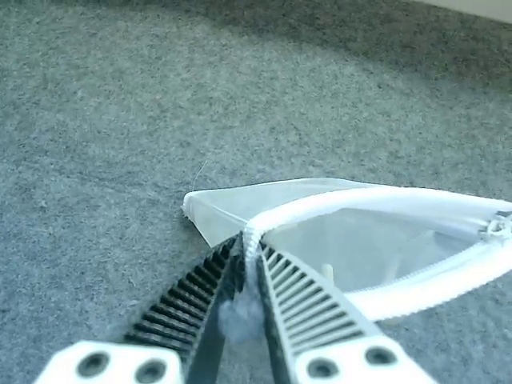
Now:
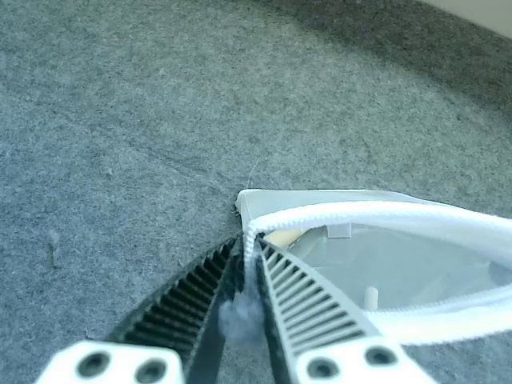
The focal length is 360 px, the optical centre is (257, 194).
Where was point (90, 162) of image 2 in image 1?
[21, 199]
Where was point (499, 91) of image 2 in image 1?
[414, 53]
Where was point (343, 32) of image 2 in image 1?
[256, 23]
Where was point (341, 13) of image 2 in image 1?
[250, 5]
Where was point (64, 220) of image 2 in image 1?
[4, 262]
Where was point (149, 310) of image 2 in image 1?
on the gripper
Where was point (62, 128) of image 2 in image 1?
out of view
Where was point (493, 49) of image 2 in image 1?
[402, 13]
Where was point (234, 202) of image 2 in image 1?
[179, 209]
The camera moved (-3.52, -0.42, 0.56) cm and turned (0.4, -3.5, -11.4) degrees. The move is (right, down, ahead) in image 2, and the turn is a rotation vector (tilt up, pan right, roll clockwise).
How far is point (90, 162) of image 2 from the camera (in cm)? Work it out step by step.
Same point in image 1: (21, 199)
Lens distortion: small
With the camera's turn undone = (21, 199) rotated by (-0.4, 3.5, 11.4) degrees = (54, 158)
Disparity in x = 54 - 90 = -36 px
Pixels from centre = 54 - 257 = -203 px
Depth = (focal length * move right - pixels from centre * move ahead) / disparity = (360 * (-3.52) - (-203) * 0.56) / (-36) = (-1267.2 - (-113.68)) / (-36) = -1153.52 / (-36) = 32.0 cm
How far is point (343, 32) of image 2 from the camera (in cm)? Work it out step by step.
Same point in image 1: (256, 23)
Lens distortion: small
With the camera's turn undone = (256, 23) rotated by (-0.4, 3.5, 11.4) degrees = (311, 31)
Disparity in x = 311 - 343 = -32 px
Pixels from centre = 311 - 257 = 54 px
Depth = (focal length * move right - pixels from centre * move ahead) / disparity = (360 * (-3.52) - 54 * 0.56) / (-32) = (-1267.2 - 30.24) / (-32) = -1297.44 / (-32) = 40.5 cm
